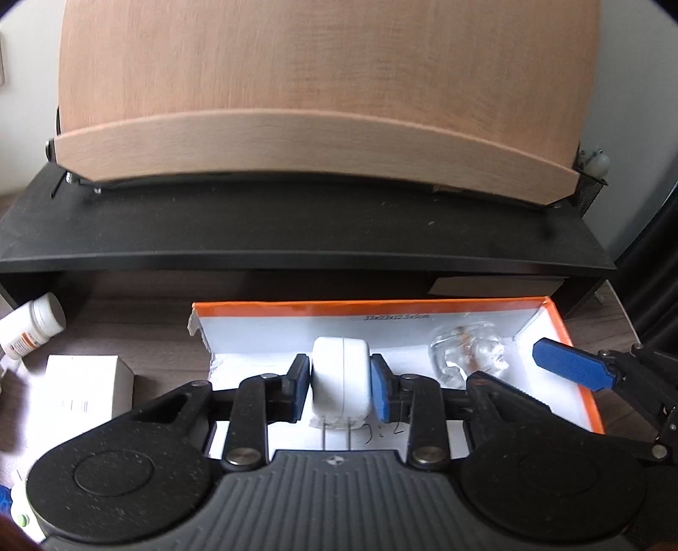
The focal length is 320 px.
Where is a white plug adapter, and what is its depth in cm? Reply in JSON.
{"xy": [339, 382], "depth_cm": 13.5}
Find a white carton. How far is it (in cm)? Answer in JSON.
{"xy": [81, 390], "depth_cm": 12.8}
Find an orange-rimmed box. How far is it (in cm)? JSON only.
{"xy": [558, 387], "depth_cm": 17.2}
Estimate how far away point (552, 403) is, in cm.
17.4
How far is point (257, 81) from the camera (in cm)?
14.5
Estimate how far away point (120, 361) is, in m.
0.148
